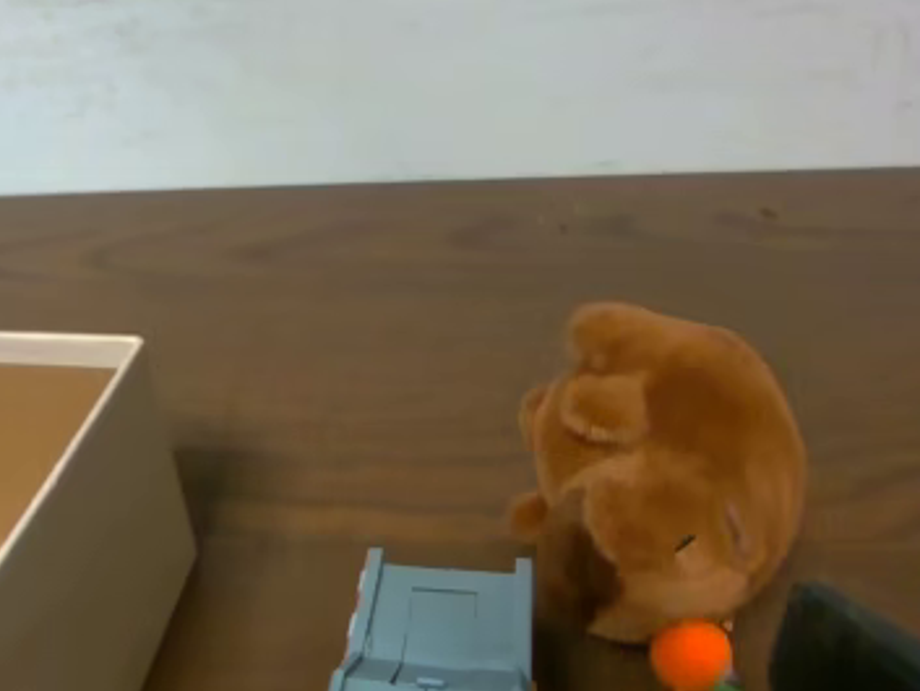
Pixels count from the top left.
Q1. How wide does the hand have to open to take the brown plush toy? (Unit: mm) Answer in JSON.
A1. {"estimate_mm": 82}

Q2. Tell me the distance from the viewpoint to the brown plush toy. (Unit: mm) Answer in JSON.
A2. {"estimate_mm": 245}

